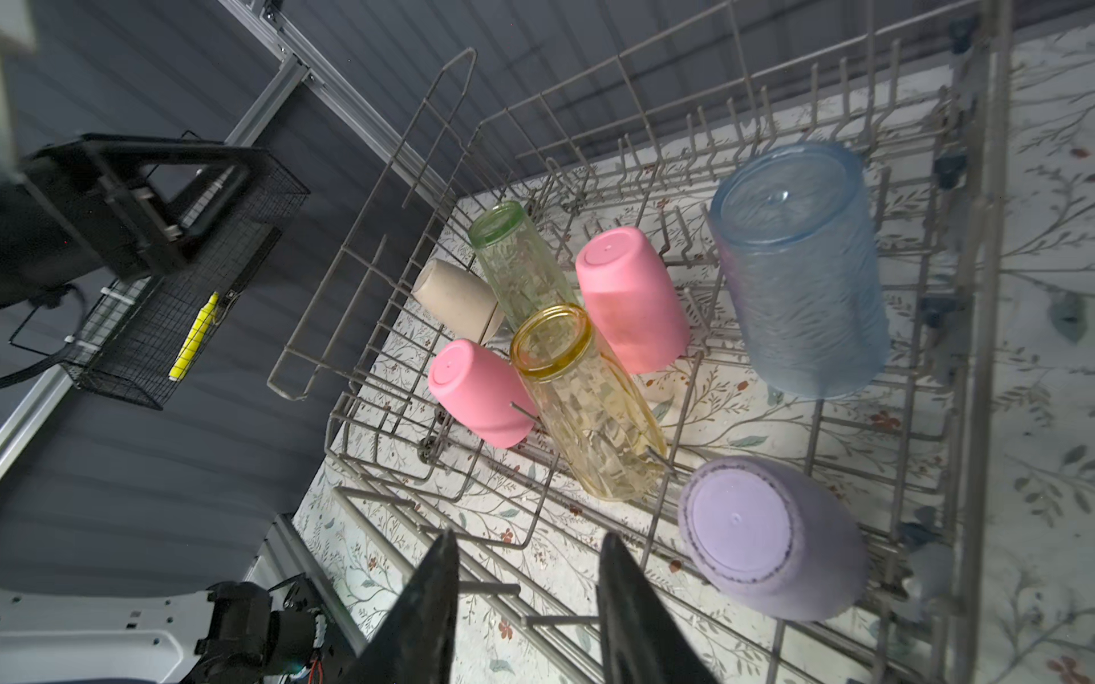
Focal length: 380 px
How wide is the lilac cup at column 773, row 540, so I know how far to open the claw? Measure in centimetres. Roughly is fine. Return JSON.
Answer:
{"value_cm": 6}
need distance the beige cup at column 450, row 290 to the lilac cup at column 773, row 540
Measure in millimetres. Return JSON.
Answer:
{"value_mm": 389}
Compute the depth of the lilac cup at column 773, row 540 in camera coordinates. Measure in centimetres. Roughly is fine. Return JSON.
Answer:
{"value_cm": 16}
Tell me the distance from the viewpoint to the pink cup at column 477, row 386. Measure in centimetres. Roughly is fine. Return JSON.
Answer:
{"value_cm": 36}
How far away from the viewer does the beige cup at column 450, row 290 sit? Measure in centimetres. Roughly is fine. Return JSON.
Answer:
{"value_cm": 47}
